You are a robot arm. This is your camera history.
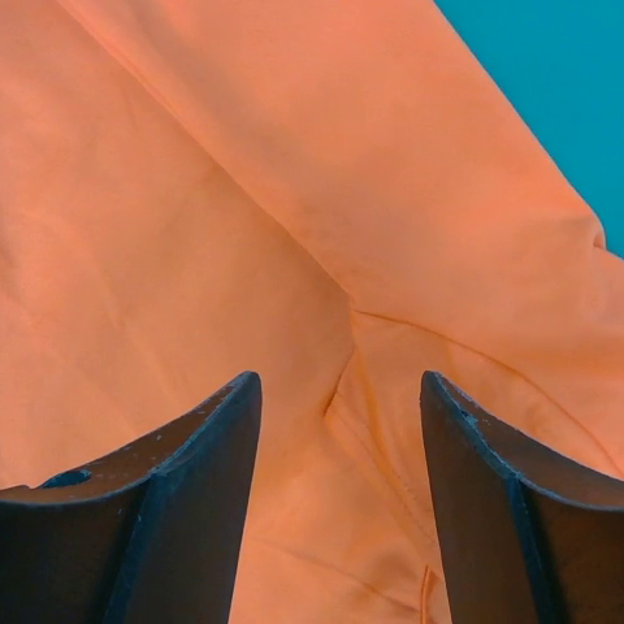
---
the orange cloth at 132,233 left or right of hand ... left
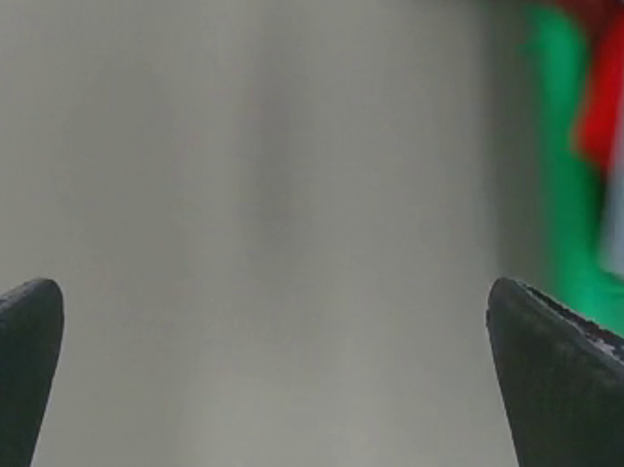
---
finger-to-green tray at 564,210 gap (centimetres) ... 16
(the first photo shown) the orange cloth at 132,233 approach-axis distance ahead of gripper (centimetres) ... 7
